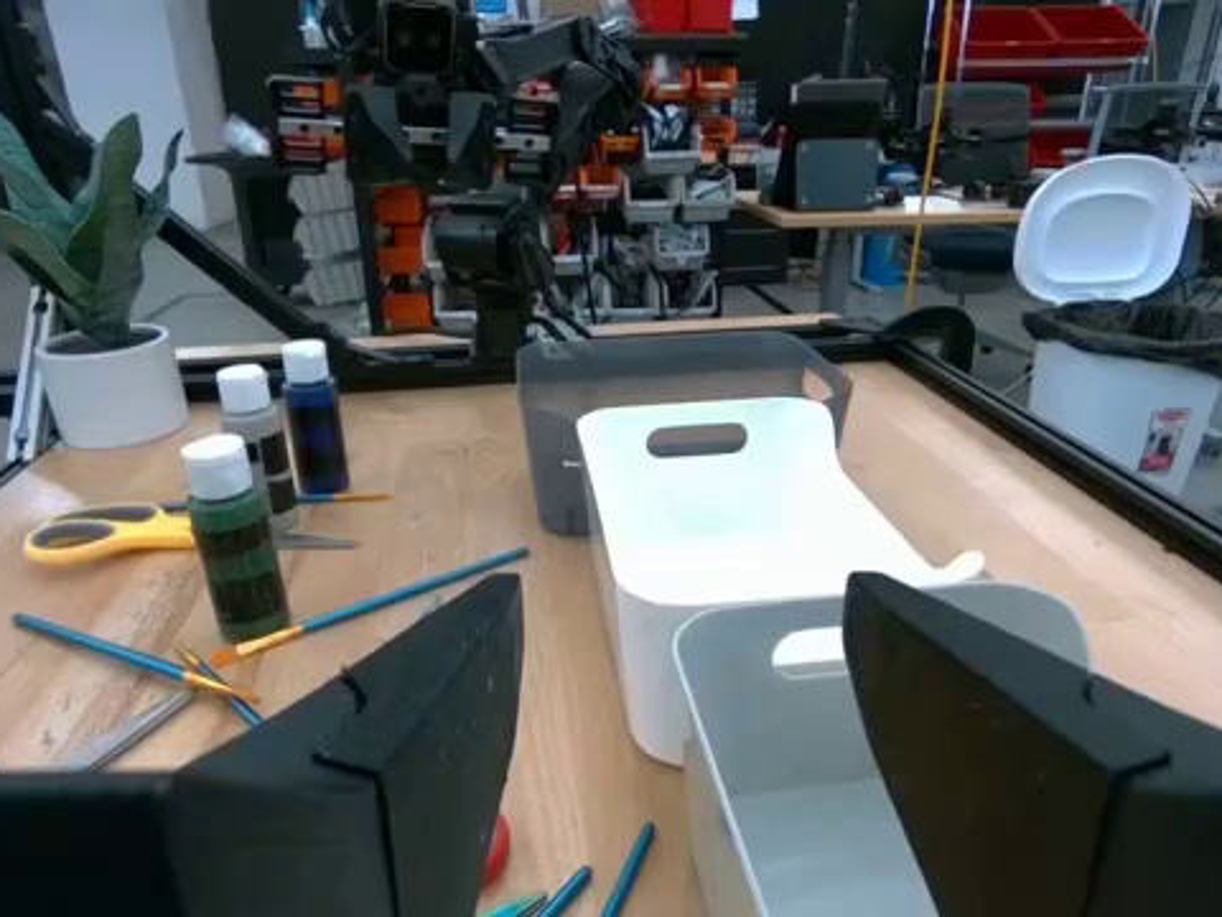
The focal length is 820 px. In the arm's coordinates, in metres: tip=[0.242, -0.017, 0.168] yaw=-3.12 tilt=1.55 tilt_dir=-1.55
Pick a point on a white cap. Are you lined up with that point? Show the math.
White cap: at (217, 457)
Where the gripper would land if it went straight down: below the picture
Error right in the picture ≈ -0.180 m
Error up in the picture ≈ 0.243 m
Picture right, in the arm's axes = (cos(yaw), sin(yaw)) = (cos(-3.12), sin(-3.12)) = (-1.000, -0.022)
Picture up, in the arm's axes = (-sin(yaw), cos(yaw)) = (0.022, -1.000)
Move = error right × picture right + error up × picture up = -0.180 × (-1.000, -0.022) + 0.243 × (0.022, -1.000) = (0.185, -0.239) m
Target = tip + move = (0.242, -0.017) + (0.185, -0.239) = (0.427, -0.256) m
Length of the move = √(0.185² + (-0.239)²) = 0.302 m
Lined up (within 0.02 m)? 0.302 ≥ 0.02, so no
